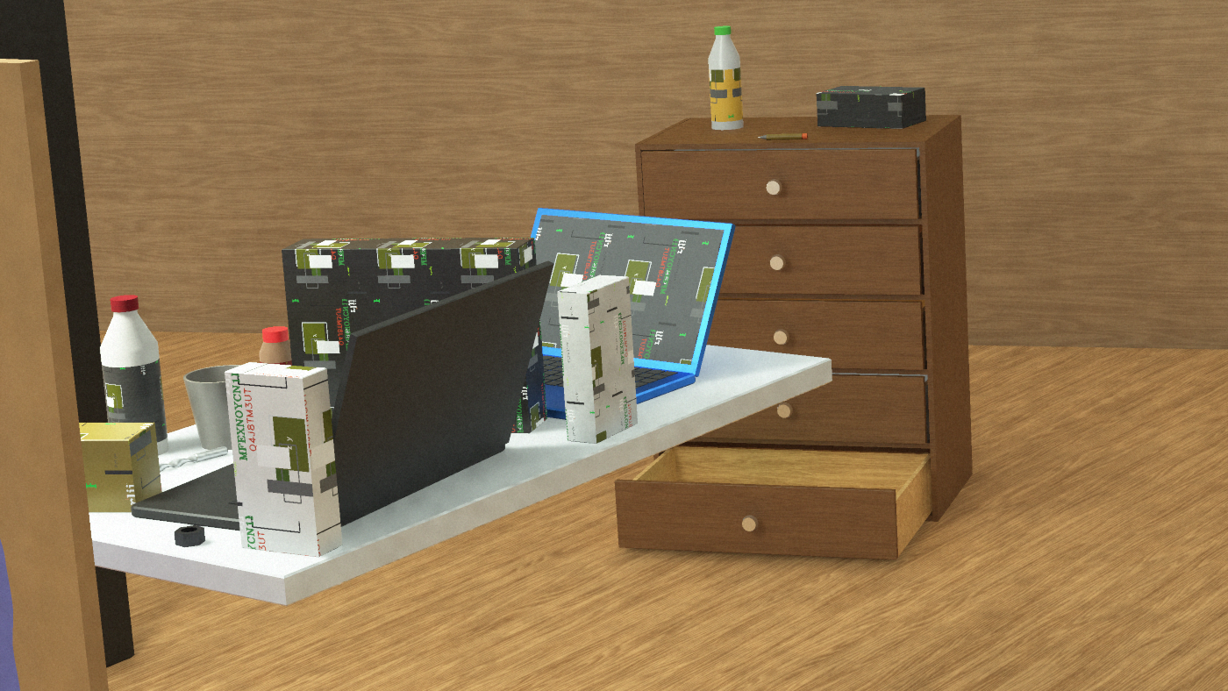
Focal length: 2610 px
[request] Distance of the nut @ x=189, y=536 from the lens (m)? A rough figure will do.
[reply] 2.5 metres
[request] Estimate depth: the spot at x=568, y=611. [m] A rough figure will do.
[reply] 4.3 metres
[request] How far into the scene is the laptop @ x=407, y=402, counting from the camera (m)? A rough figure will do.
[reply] 2.6 metres
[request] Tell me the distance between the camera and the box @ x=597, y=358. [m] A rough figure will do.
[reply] 2.8 metres
